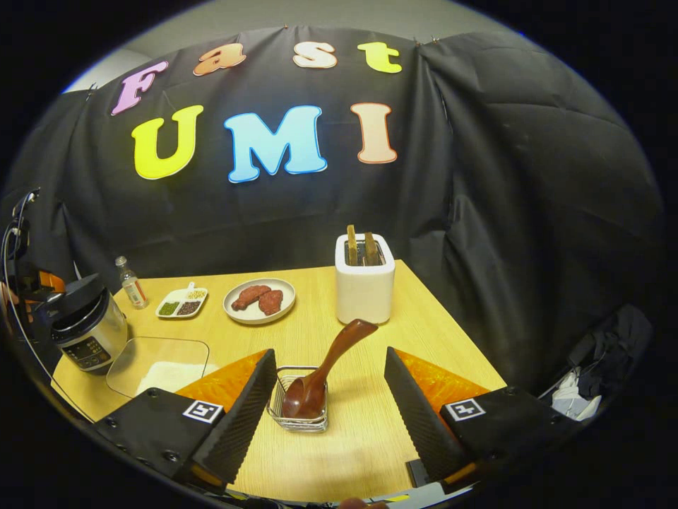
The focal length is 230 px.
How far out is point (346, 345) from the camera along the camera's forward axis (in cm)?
25.5

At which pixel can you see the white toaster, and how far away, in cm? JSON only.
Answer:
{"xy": [364, 287], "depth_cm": 45.2}

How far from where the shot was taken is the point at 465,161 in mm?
780

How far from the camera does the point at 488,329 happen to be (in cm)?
72.8

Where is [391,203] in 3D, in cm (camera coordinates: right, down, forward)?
(21.7, -23.6, 90.4)

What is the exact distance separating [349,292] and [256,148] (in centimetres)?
65.9

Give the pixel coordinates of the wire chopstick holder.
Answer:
(306, 425)

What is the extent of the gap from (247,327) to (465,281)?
0.818 metres

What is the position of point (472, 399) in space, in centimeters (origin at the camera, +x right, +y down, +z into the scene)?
(5.6, 6.7, 6.3)

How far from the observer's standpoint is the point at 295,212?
825 millimetres

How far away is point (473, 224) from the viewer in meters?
0.807

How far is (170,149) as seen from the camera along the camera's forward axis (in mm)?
592

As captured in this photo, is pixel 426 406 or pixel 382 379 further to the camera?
pixel 382 379

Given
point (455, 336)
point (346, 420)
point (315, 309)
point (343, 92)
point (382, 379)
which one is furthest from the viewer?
point (343, 92)

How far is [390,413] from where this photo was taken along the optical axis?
26.7 cm

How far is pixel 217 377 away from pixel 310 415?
195mm

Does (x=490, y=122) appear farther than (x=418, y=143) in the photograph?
No

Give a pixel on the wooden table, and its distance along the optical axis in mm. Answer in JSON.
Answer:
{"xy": [426, 331], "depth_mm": 449}

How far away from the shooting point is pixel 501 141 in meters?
0.582

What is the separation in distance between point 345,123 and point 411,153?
0.304m
